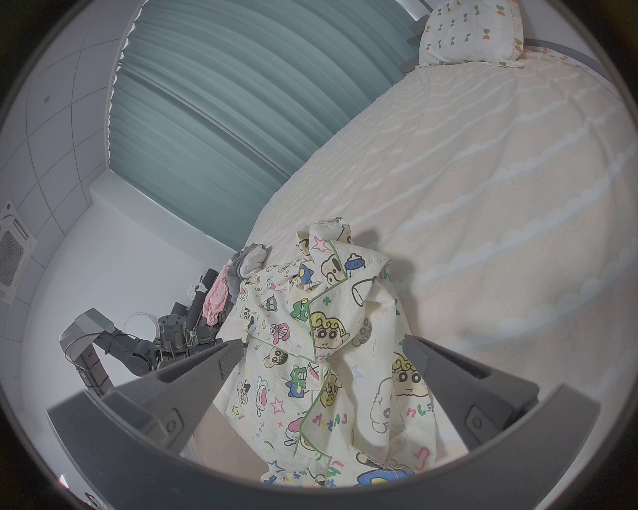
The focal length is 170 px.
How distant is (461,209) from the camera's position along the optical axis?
16.3 cm

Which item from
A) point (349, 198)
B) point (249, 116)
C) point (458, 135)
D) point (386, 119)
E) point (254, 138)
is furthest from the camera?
point (254, 138)

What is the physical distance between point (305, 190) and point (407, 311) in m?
0.67

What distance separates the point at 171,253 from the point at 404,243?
113.74 inches

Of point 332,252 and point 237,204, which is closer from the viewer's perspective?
point 332,252

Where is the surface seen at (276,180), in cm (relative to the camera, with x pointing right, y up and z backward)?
(-41.8, 75.2, -162.9)

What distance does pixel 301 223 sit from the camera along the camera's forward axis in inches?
21.13

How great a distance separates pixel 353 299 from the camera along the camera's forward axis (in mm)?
157

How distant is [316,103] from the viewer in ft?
3.44

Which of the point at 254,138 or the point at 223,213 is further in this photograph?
the point at 223,213

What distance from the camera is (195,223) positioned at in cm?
219.2

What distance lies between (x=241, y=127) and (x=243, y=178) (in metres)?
0.53

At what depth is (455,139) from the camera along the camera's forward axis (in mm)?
205

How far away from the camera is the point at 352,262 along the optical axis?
163mm

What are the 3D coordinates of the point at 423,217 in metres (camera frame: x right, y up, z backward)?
(0.138, 0.049, -0.201)

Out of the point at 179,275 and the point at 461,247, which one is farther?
the point at 179,275

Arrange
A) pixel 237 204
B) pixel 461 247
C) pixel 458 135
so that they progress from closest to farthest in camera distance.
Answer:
pixel 461 247
pixel 458 135
pixel 237 204

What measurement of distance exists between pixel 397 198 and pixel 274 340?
1.064 ft

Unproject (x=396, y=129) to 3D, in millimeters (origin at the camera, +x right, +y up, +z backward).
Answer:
(210, 335, -371)

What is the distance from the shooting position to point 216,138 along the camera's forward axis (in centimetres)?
127.5

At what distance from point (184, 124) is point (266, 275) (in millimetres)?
1863

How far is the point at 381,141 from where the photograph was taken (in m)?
0.40

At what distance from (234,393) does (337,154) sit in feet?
2.90
